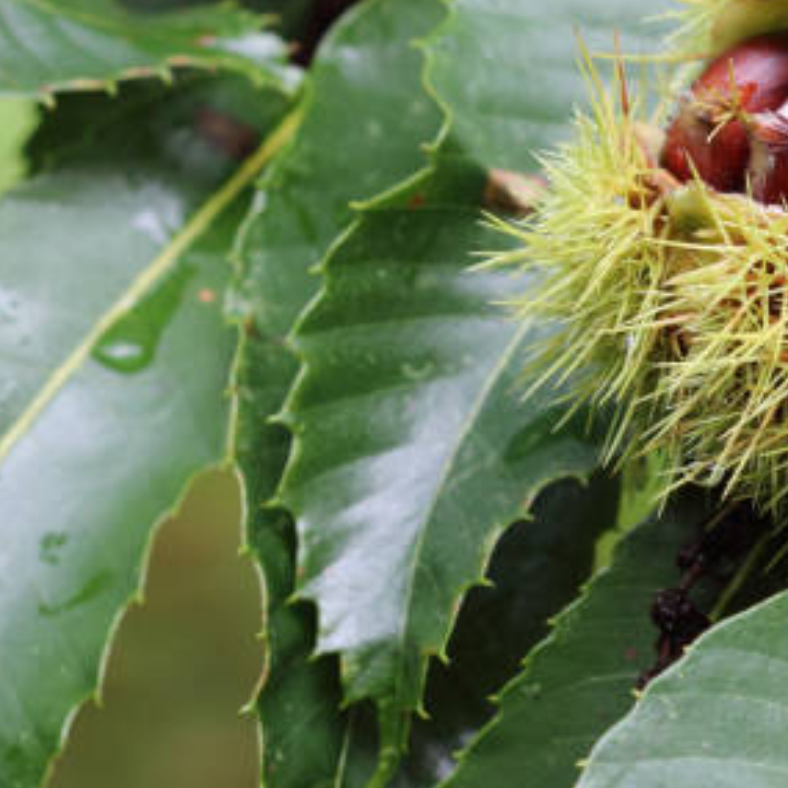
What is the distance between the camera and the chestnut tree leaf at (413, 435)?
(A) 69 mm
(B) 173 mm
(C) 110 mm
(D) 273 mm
D
